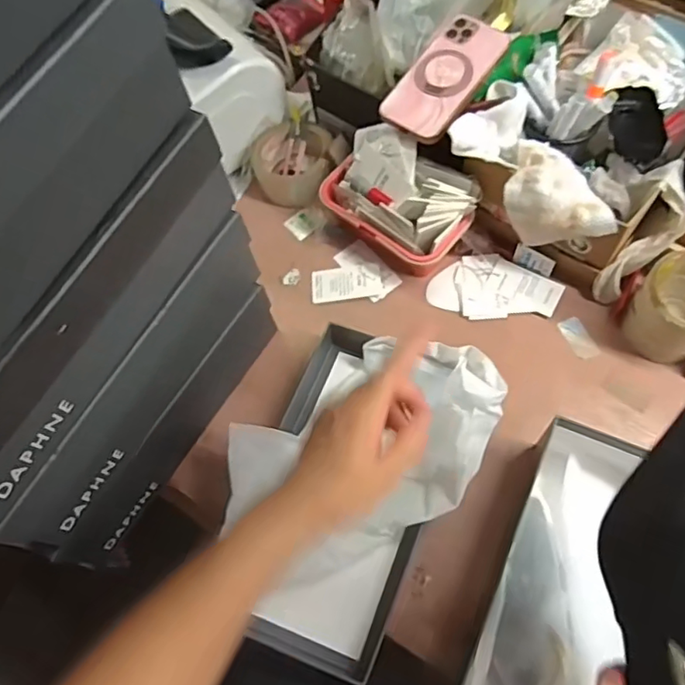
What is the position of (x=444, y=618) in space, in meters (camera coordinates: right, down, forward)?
(0.092, 0.249, 0.511)

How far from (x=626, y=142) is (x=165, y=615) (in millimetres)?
654

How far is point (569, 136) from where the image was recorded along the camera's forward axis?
602 mm

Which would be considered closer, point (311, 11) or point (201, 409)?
point (201, 409)

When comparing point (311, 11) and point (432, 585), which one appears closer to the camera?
point (432, 585)

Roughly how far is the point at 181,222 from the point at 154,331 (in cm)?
8.9

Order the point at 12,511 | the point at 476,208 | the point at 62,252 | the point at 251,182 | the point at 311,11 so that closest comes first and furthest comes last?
the point at 62,252 < the point at 12,511 < the point at 476,208 < the point at 251,182 < the point at 311,11

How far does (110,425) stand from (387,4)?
498 mm

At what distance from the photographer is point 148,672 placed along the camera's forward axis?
0.351 meters

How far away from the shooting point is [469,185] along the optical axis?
619 millimetres

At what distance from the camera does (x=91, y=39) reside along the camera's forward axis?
1.068 feet

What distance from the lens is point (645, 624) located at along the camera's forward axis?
31.6cm

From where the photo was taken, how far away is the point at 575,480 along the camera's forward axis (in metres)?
0.513

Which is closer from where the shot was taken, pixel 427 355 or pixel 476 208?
pixel 427 355

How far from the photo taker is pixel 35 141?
12.48 inches

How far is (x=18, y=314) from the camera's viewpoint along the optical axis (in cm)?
35.2

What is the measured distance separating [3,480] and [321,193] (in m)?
0.435

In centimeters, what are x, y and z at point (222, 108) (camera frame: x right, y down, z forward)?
(-13.0, -25.9, 66.7)

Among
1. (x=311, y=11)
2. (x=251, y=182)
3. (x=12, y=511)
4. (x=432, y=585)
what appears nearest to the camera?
(x=12, y=511)

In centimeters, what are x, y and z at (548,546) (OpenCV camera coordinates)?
(17.1, 17.0, 46.8)

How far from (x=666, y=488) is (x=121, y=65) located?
0.398 metres

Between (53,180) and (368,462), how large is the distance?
0.242 m

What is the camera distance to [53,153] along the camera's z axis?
0.328m
